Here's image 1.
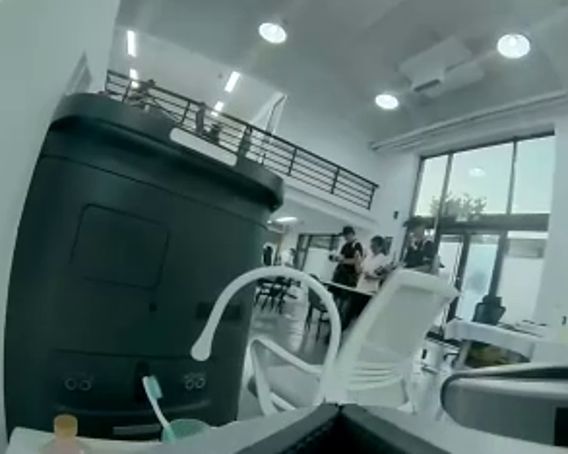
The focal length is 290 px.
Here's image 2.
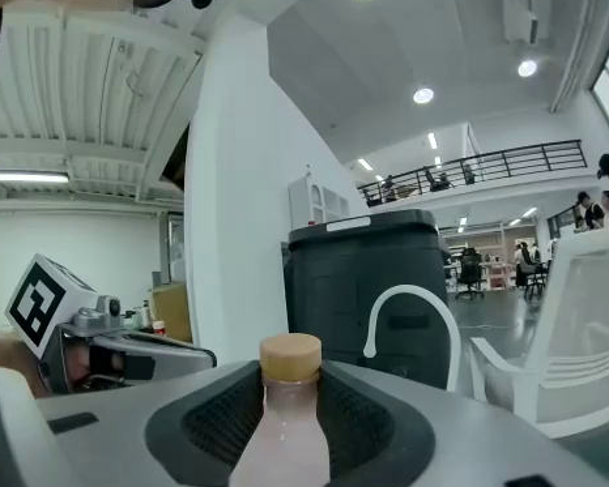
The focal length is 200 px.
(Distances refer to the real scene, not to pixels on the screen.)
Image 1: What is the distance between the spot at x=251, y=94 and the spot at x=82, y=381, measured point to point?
6.34 m

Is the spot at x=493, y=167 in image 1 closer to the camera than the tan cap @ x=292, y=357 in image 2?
no

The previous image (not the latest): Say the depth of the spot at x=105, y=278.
0.48 m

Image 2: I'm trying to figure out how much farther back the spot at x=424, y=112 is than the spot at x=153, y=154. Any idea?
2.28 m

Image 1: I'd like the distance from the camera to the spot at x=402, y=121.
6.22 m

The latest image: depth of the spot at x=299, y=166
2.28 m

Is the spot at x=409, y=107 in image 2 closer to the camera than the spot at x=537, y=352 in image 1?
no

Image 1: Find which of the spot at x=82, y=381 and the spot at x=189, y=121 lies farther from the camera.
the spot at x=189, y=121

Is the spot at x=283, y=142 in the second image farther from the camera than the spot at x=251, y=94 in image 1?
no

